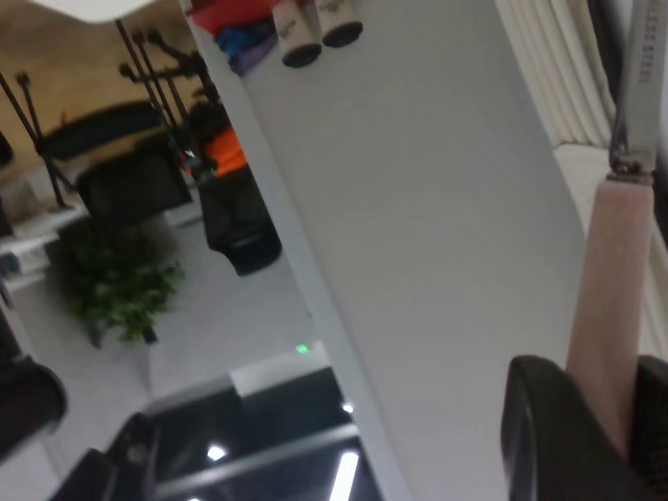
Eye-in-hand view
Judging from the image, how far is the point at 302,185 from the point at 531,405 (meters)? -> approx. 1.35 metres
What's the camera depth reading for the point at 296,342 (meters)? -> approx. 4.46 metres
I'm trying to tell which is farther from the camera, the point at 531,405 or the point at 126,176. -> the point at 126,176
The point at 103,280 or the point at 302,185, which one's closer? -> the point at 302,185
Camera-to-point at 209,449 range (meters)? -> approx. 4.99 metres
Give an estimate of the distance between the point at 126,176 and the point at 103,280. I need it in meters. -> approx. 1.89 metres
